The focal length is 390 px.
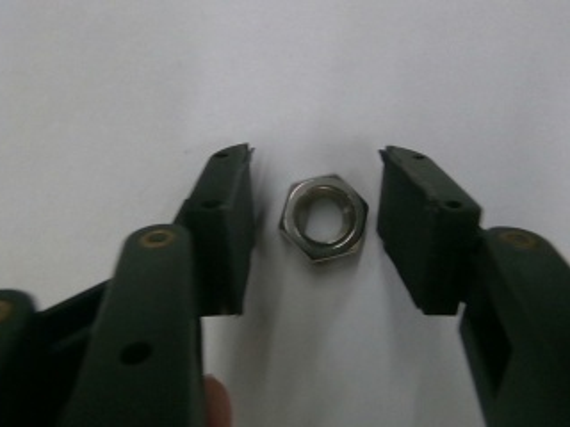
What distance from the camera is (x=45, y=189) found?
0.354ft

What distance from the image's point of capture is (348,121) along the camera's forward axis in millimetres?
111

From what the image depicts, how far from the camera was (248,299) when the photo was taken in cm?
10.7

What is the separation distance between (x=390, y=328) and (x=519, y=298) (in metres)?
0.054

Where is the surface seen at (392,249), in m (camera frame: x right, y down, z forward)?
(0.026, 0.009, 0.092)

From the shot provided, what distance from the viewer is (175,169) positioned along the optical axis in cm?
10.9

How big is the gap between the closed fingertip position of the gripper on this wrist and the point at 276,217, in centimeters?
1.1

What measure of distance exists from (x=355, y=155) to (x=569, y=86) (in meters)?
0.070

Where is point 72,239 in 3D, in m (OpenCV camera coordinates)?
(-0.058, 0.007, 0.107)

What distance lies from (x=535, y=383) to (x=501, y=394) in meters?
0.011

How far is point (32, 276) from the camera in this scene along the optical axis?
0.347 ft

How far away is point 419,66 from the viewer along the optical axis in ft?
0.370

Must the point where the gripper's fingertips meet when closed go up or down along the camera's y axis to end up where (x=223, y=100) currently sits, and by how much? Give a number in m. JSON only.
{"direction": "up", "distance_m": 0.028}

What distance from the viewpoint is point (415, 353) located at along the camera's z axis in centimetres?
10.7

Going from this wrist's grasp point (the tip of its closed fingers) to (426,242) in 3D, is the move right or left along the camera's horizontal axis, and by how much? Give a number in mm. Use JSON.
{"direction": "right", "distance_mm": 21}

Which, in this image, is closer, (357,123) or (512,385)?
(512,385)

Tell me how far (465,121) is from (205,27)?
0.265 feet

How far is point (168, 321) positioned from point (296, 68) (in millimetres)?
84

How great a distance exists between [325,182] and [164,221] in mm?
46

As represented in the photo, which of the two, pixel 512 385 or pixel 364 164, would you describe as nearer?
pixel 512 385

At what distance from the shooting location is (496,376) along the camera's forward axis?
6.4cm

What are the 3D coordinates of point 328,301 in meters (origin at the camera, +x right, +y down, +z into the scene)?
(0.012, 0.025, 0.108)

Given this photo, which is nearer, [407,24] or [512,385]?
[512,385]

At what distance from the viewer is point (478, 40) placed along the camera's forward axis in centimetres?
11.4

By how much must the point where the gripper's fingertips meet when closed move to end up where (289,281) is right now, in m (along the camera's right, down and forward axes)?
(-0.006, 0.024, 0.000)
